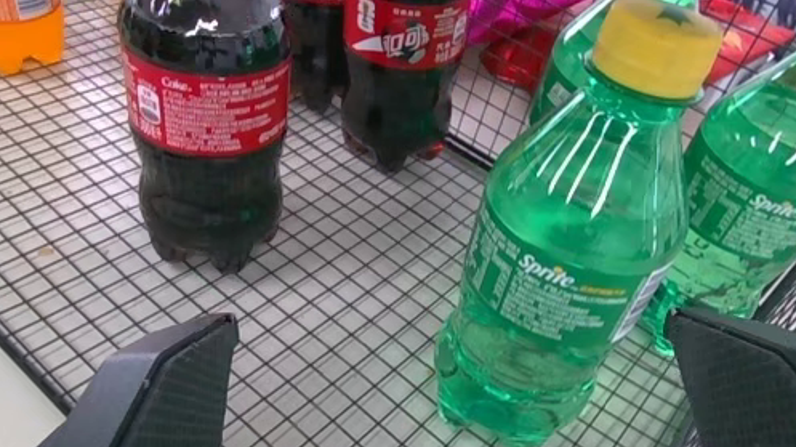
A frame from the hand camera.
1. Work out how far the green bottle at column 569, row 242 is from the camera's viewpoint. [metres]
about 0.18 metres
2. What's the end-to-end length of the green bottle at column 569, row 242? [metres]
about 0.16 metres
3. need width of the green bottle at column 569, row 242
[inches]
about 2 inches
